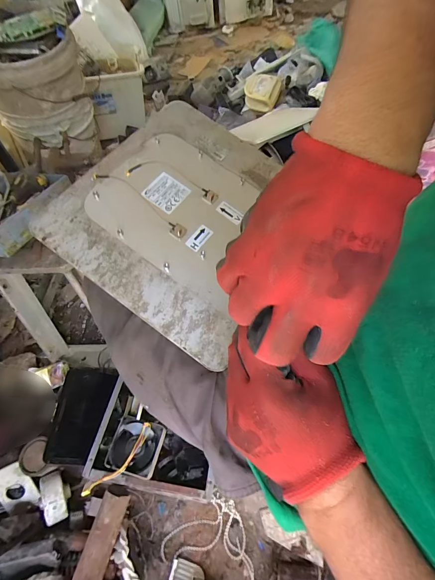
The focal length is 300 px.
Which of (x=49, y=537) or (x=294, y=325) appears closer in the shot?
(x=294, y=325)

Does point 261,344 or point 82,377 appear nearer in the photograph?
point 261,344

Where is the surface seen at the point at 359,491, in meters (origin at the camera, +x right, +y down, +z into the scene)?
(0.093, 0.132, 0.196)

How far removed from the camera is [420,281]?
19.7 cm

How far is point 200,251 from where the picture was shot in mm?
386

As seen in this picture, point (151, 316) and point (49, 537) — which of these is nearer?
point (151, 316)

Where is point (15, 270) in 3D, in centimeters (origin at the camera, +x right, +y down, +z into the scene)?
(-37.5, -3.6, 55.6)

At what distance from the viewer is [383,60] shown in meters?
0.15

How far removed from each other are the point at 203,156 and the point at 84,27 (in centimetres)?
118.9

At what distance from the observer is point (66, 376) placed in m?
0.77

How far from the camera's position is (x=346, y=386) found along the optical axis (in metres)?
0.22

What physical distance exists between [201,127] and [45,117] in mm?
711

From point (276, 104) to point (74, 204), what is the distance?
1.13 meters

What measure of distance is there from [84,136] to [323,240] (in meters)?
1.14

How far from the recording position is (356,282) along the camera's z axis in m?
0.16

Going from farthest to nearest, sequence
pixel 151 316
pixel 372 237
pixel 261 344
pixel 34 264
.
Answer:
pixel 34 264, pixel 151 316, pixel 261 344, pixel 372 237

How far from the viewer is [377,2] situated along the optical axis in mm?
160

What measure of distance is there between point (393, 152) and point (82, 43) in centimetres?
151.8

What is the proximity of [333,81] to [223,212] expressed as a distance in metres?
0.25

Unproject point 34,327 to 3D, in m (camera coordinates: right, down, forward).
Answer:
(-0.421, 0.085, 0.689)

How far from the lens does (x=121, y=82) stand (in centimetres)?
114.3

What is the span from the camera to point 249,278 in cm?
18.2

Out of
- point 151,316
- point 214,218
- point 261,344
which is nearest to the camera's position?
point 261,344
